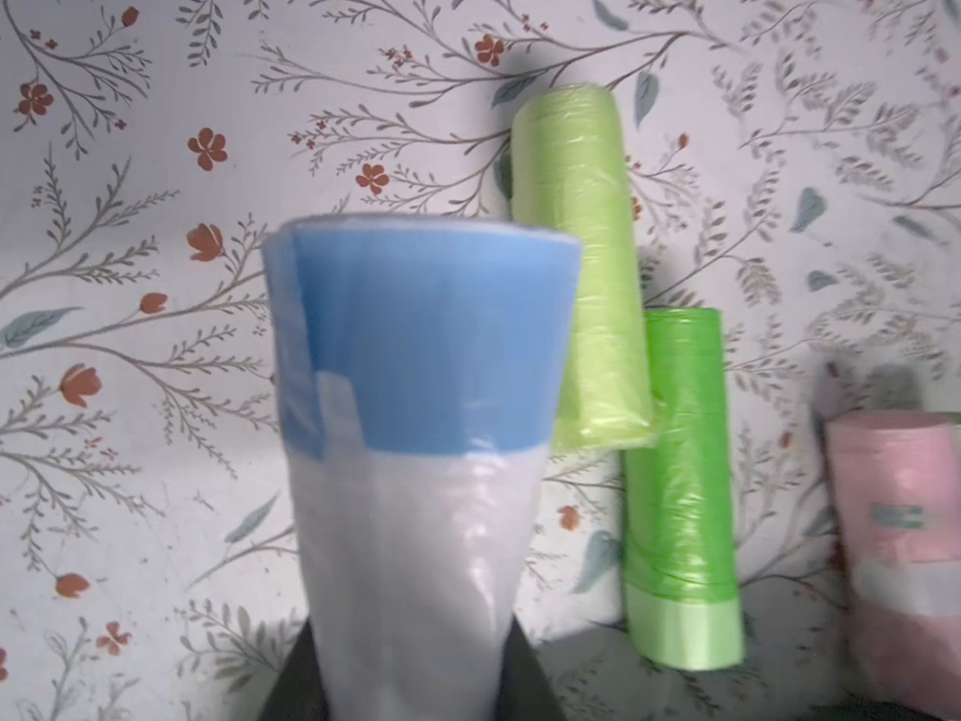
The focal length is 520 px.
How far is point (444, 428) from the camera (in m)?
0.065
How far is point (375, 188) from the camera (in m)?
0.244
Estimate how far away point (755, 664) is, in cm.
26.9
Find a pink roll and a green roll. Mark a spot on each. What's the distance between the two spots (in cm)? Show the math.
Pink roll: at (922, 642), depth ≈ 24.6 cm
Green roll: at (572, 189), depth ≈ 21.6 cm
Offset in the image plane ≈ 26.3 cm
Depth offset = 24.6 - 21.6 = 3.0 cm
Distance = sqrt(offset in the image plane^2 + depth offset^2) = sqrt(26.3^2 + 3.0^2) = 26.5 cm
